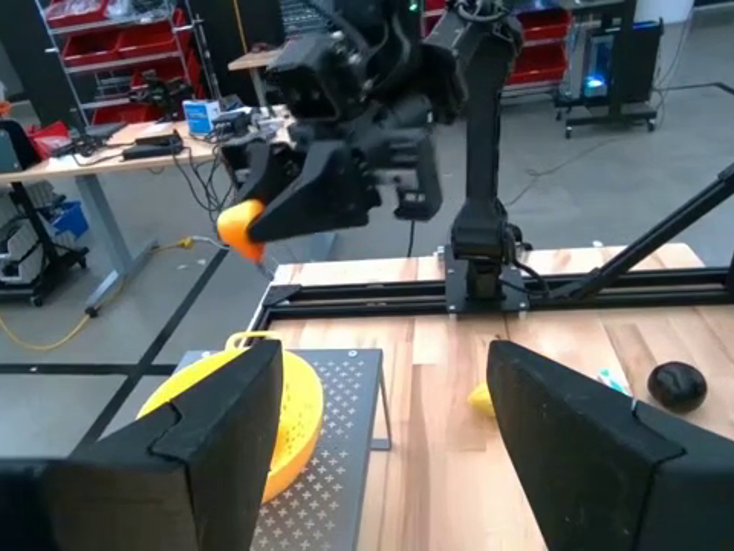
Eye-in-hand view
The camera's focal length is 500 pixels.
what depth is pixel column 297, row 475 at 36.2cm.
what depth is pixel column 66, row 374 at 215.0cm.
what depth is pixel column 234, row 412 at 7.3cm.
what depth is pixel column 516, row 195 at 307.7cm.
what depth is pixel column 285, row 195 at 29.8cm.
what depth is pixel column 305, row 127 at 33.3cm.
